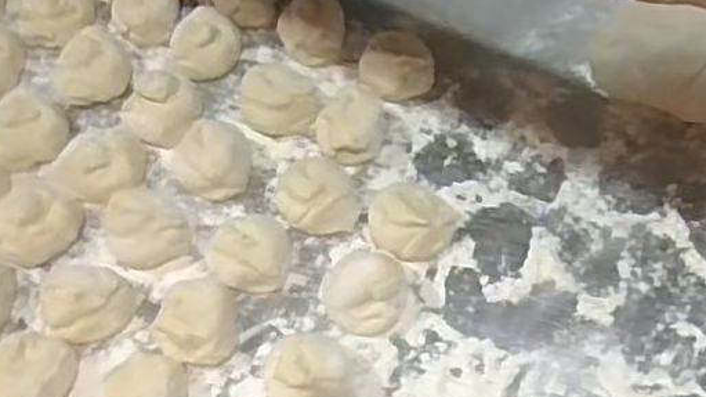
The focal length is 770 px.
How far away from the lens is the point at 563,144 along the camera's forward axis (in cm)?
55.4

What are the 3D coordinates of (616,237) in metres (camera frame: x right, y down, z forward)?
(0.182, 0.027, 0.521)

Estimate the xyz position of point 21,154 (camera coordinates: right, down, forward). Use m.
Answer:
(-0.231, -0.030, 0.563)

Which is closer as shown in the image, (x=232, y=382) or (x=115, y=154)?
(x=232, y=382)

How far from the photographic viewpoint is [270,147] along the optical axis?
0.57 metres

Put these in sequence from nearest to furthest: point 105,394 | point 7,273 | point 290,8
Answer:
point 105,394 → point 7,273 → point 290,8

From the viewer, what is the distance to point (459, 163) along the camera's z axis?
554mm

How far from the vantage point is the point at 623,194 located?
0.53m

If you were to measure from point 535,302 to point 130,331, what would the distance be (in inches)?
10.51

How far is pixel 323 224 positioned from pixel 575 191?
0.18 m

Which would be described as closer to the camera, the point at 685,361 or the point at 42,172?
the point at 685,361

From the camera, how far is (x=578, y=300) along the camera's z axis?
0.51 meters

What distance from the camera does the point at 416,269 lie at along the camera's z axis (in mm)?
521

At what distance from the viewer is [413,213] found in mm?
505

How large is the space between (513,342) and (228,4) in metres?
0.33

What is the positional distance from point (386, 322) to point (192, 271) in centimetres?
13.6

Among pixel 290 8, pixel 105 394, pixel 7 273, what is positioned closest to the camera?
pixel 105 394

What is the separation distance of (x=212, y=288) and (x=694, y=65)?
367 mm

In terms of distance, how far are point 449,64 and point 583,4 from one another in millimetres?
111

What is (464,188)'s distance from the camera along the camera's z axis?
54.4 centimetres

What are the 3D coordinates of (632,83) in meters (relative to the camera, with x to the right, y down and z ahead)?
(0.203, -0.083, 0.553)

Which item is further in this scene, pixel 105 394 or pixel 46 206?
pixel 46 206

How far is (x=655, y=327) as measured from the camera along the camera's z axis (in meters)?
0.49
